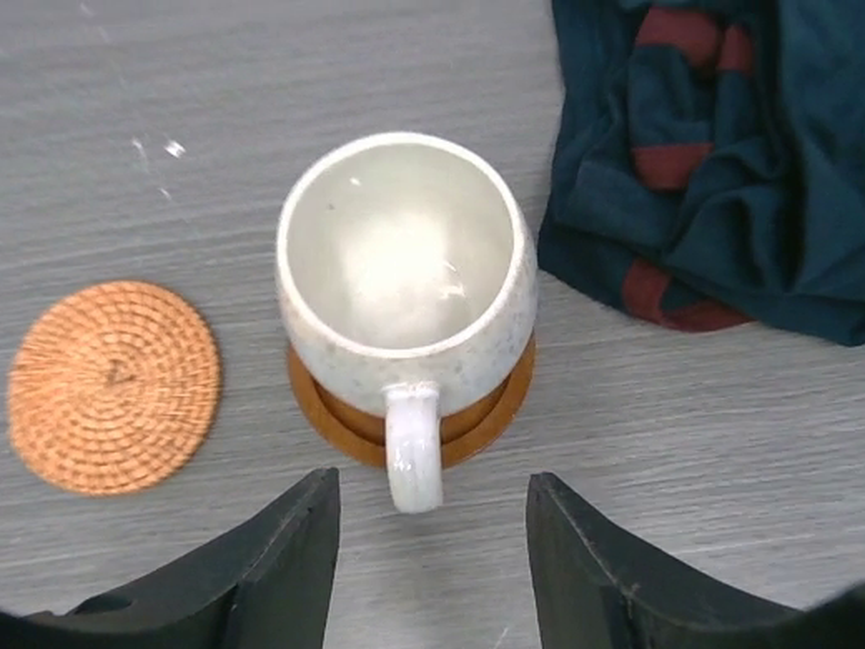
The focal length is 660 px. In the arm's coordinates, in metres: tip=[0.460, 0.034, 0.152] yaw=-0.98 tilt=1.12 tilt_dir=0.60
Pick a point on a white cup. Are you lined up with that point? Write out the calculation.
White cup: at (406, 273)
Where the gripper would land if it went straight down: (437, 511)
Gap right in the image ≈ -0.011 m
Gap up in the image ≈ 0.083 m
Image right, in the arm's axes = (cos(yaw), sin(yaw)) = (cos(-0.98), sin(-0.98)) = (0.557, -0.830)
Image up, in the arm's axes = (-sin(yaw), cos(yaw)) = (0.830, 0.557)
Move = gap right × image right + gap up × image up = -0.011 × (0.557, -0.830) + 0.083 × (0.830, 0.557) = (0.063, 0.055) m
New position = tip + move = (0.460, 0.034) + (0.063, 0.055) = (0.523, 0.089) m
Distance to move = √(0.063² + 0.055²) = 0.084 m
Lined up (within 0.02 m)? 0.084 ≥ 0.02, so no
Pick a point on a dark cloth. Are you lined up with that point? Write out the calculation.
Dark cloth: at (769, 158)
Where the gripper would land if it went straight down: (437, 511)
Gap right in the image ≈ 0.125 m
Gap up in the image ≈ 0.131 m
Image right, in the arm's axes = (cos(yaw), sin(yaw)) = (cos(-0.98), sin(-0.98)) = (0.557, -0.830)
Image up, in the arm's axes = (-sin(yaw), cos(yaw)) = (0.830, 0.557)
Move = gap right × image right + gap up × image up = 0.125 × (0.557, -0.830) + 0.131 × (0.830, 0.557) = (0.178, -0.031) m
New position = tip + move = (0.460, 0.034) + (0.178, -0.031) = (0.638, 0.003) m
Distance to move = √(0.178² + (-0.031)²) = 0.181 m
Lined up (within 0.02 m)? 0.181 ≥ 0.02, so no
